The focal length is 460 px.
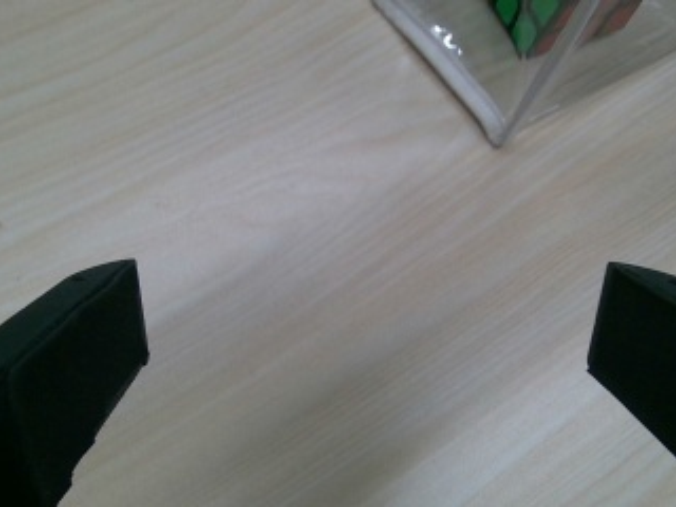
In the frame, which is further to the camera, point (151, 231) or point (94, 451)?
point (151, 231)

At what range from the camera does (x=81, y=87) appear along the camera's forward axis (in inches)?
8.83

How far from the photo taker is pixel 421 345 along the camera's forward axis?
0.618 ft

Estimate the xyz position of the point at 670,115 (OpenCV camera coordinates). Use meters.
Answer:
(0.167, -0.070, 0.233)

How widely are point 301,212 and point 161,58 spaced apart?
11.4 cm

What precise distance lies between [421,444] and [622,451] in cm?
7.8

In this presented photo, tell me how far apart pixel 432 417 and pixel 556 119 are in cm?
15.7

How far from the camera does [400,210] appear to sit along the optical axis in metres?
0.209

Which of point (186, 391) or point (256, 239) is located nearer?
point (186, 391)

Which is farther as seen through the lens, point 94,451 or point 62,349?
point 94,451

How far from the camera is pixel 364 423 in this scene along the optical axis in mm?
177

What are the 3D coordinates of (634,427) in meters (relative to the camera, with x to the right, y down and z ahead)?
(0.116, 0.068, 0.181)

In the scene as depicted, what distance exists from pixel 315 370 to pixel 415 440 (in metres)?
0.046

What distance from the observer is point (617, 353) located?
85mm

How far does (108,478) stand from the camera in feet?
0.544

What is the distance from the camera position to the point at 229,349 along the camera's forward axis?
18.4 cm

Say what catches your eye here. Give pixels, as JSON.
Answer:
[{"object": "clear bag", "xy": [497, 123]}]

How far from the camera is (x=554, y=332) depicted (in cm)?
19.2
